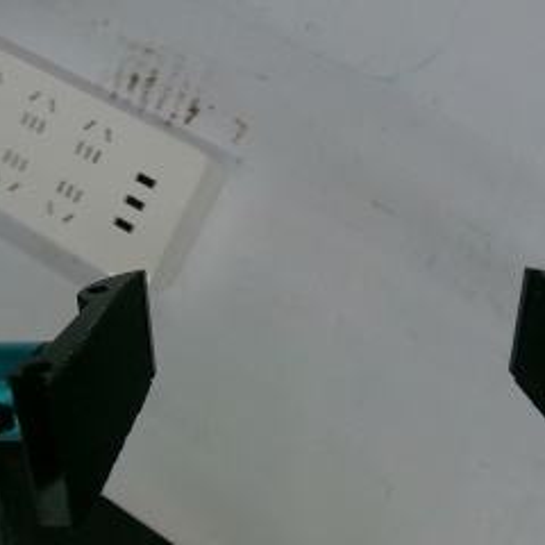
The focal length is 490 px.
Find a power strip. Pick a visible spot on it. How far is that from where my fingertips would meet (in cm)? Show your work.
Where the fingertips would meet: at (319, 309), depth ≈ 11.2 cm
Power strip: at (85, 173), depth ≈ 28.3 cm
Forward = object depth - fingertip depth = 28.3 - 11.2 = 17.1 cm
Right of the fingertips ≈ -12.1 cm
Down from the fingertips ≈ -6.6 cm
Straight-line distance = sqrt(forward^2 + right^2 + down^2) = sqrt(17.1^2 + (-12.1)^2 + (-6.6)^2) = 22.0 cm
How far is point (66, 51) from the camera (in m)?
0.32
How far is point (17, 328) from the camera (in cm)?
32.4
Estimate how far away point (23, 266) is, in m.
0.32
